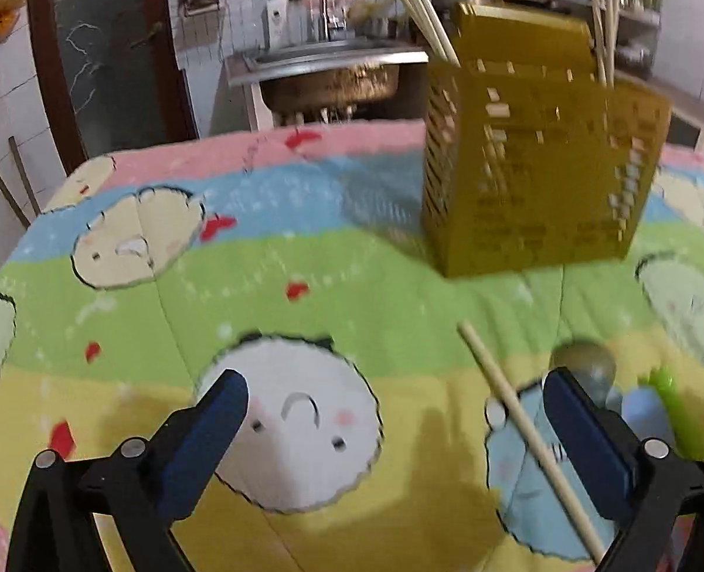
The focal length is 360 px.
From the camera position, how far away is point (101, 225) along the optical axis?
28.7 centimetres

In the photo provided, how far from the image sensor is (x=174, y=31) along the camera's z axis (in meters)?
1.011

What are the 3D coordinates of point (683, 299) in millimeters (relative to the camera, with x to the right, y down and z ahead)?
(237, 13, 179)

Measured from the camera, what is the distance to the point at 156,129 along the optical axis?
49.44 inches

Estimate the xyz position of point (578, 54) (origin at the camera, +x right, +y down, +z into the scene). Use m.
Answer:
(0.159, -0.168, 0.184)

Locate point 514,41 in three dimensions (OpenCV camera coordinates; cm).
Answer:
(10.3, -16.2, 18.2)

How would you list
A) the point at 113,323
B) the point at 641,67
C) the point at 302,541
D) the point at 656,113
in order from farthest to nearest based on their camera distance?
the point at 641,67 > the point at 113,323 > the point at 656,113 > the point at 302,541

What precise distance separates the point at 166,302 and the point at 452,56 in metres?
0.237

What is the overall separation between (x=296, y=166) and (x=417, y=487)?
289 mm

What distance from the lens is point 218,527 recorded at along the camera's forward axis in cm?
12.4

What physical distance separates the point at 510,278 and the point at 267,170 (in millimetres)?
240

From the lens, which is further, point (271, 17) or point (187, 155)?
point (271, 17)

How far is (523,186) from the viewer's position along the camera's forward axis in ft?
0.583

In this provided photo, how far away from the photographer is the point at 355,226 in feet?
0.844

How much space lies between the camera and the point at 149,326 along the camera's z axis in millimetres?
204

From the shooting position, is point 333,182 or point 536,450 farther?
point 333,182

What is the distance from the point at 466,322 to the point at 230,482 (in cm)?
14.8

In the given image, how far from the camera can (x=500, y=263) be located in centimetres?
21.4

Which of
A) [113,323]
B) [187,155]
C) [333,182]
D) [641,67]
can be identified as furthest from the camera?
[641,67]

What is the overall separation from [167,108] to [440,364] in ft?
4.983

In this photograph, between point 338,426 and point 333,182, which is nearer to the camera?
point 338,426

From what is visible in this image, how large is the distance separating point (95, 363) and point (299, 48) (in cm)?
126.8

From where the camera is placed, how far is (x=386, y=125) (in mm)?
385
